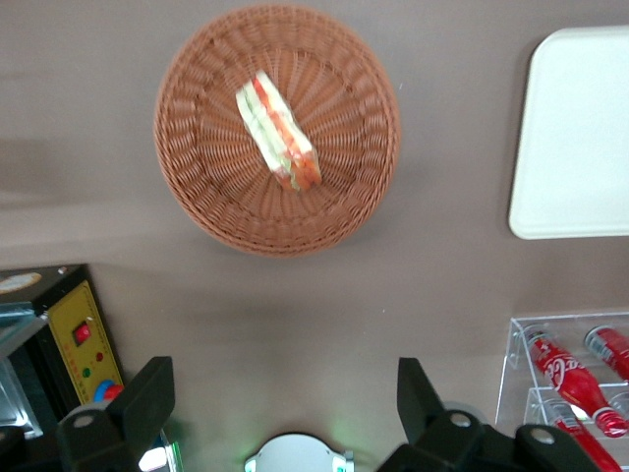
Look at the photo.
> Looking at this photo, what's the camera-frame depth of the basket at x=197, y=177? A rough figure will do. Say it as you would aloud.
five hundred three millimetres
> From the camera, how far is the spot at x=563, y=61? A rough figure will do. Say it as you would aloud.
four hundred seventy millimetres
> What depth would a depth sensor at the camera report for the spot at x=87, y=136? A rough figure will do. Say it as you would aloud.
five hundred five millimetres
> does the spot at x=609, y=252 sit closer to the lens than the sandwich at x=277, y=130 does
nope
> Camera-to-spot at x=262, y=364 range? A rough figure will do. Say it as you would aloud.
six hundred thirty-three millimetres
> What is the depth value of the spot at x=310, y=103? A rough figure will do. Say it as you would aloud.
four hundred eighty-four millimetres
